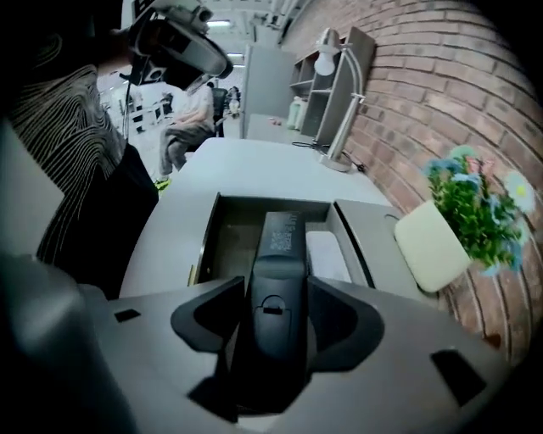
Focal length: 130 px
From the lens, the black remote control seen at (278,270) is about 10 centimeters away.
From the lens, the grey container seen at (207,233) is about 13 centimeters away.
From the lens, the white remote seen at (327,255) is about 15 centimeters away.
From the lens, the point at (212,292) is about 6 centimeters away.
